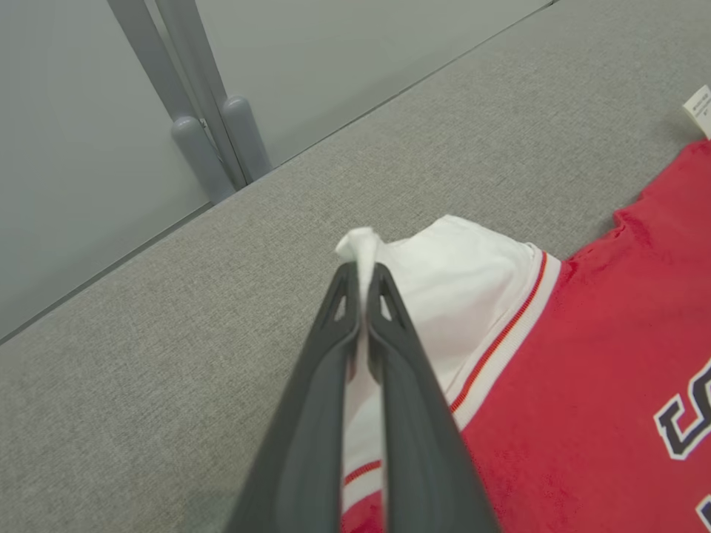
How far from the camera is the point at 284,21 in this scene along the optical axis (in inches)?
17.70

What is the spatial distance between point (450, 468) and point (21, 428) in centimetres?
22.7

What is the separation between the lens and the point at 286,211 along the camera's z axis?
245 mm

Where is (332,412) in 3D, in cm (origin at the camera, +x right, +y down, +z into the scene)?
(-0.4, 2.6, 6.5)

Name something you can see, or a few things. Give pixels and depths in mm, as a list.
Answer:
- garment [648,282]: 201 mm

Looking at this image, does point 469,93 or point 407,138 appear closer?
point 407,138

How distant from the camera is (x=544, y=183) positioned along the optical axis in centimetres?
24.3

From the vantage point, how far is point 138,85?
1.307 ft

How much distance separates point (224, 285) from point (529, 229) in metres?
0.189

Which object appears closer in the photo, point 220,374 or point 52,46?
point 220,374

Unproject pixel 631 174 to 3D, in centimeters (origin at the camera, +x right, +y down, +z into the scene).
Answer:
(19.2, -6.4, 24.6)

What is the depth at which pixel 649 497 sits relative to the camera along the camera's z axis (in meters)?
0.154

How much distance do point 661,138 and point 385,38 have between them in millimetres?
461

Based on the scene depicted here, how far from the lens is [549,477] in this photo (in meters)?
0.157

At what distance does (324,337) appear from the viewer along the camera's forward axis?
0.078m

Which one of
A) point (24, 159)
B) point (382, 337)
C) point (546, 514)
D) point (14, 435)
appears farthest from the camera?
point (24, 159)

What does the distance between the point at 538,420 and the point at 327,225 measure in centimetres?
15.6

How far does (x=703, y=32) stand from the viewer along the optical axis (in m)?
0.357
